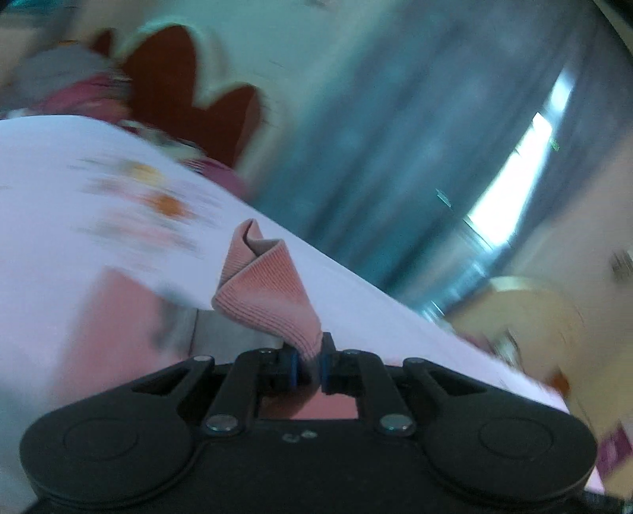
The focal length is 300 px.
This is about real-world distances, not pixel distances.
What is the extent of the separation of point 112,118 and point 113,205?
0.972 metres

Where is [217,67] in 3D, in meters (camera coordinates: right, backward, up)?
(-0.422, -1.053, 0.904)

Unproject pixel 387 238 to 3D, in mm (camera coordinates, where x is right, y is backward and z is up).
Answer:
(357, -1320, 133)

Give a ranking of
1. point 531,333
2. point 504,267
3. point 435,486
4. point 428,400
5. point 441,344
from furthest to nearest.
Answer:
1. point 531,333
2. point 504,267
3. point 441,344
4. point 428,400
5. point 435,486

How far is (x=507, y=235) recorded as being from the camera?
1231 millimetres

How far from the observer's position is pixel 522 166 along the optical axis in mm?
1101

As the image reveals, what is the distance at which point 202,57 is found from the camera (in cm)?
102.2

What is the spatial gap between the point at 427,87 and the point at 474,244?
836 millimetres

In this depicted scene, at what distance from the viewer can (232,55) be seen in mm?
1055

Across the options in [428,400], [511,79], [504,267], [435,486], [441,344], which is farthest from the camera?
[504,267]

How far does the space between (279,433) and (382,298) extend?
0.489m

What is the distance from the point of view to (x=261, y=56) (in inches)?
41.59

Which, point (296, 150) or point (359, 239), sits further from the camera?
point (359, 239)

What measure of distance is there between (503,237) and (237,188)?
1318 millimetres

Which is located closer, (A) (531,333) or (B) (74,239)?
(B) (74,239)

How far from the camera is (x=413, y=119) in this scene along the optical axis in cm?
107.0

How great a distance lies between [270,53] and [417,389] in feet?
4.614

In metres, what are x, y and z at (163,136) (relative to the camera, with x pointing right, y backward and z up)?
(-0.649, -1.085, 0.576)

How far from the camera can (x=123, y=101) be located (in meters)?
1.034

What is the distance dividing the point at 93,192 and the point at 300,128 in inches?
42.04

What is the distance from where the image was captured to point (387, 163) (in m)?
1.174

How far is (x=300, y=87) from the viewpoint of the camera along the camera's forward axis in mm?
1119

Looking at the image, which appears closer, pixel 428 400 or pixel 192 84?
pixel 428 400
